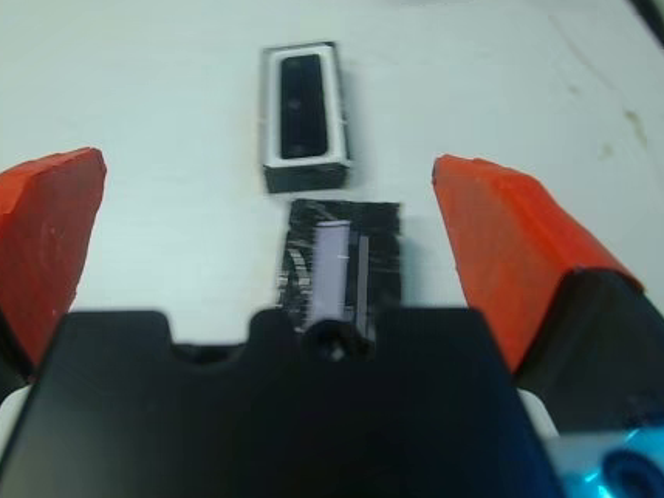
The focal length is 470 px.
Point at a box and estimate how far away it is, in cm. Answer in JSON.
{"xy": [270, 150], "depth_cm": 27.8}
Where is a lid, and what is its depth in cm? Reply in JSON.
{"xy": [339, 266], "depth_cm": 22.0}
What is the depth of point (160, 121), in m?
0.34
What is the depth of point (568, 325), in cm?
7.5
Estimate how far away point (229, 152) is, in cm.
31.3
